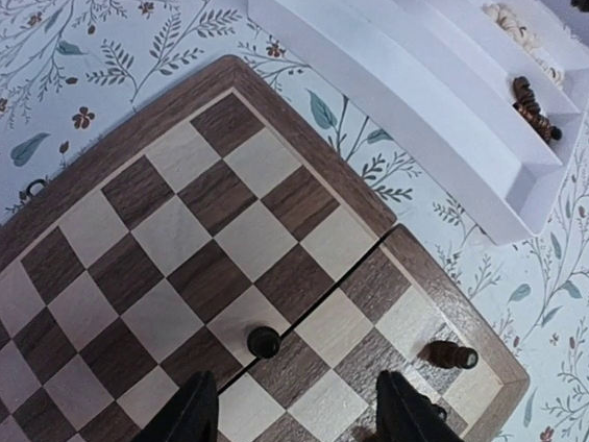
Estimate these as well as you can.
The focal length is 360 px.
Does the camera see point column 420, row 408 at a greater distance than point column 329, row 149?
no
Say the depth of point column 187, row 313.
Looking through the camera, point column 187, row 313 is about 160 mm away.
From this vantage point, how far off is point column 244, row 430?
From the viewpoint of this photo, point column 244, row 430 is 150 mm away.
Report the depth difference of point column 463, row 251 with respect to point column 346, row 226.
Along the depth axis, point column 463, row 251 lies beyond point column 346, row 226 by 36 mm.
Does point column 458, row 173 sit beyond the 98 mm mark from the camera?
yes
